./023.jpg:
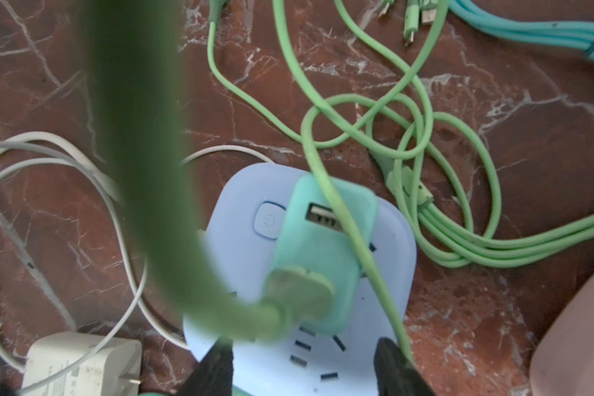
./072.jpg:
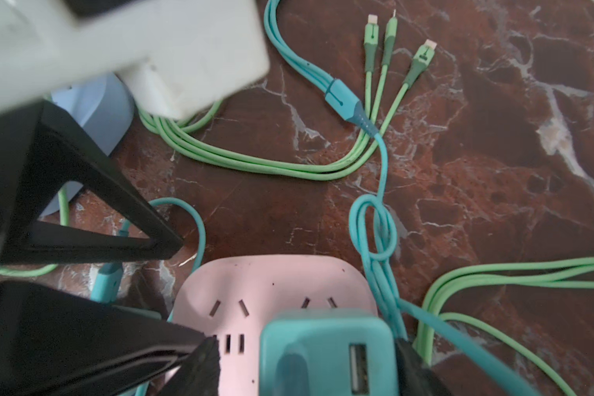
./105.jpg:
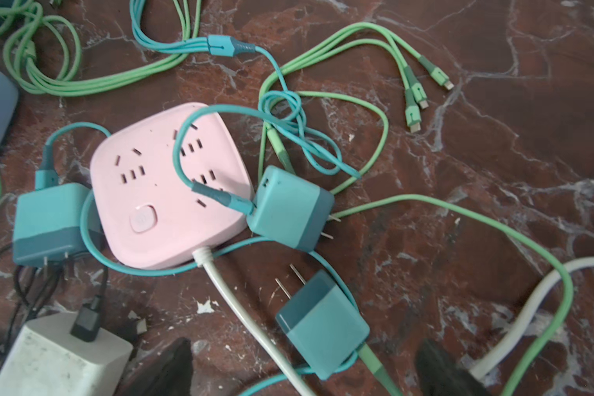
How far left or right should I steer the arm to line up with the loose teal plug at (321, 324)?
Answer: right 14 millimeters
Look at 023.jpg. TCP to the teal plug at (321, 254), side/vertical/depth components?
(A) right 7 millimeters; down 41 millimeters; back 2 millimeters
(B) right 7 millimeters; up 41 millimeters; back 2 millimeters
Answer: B
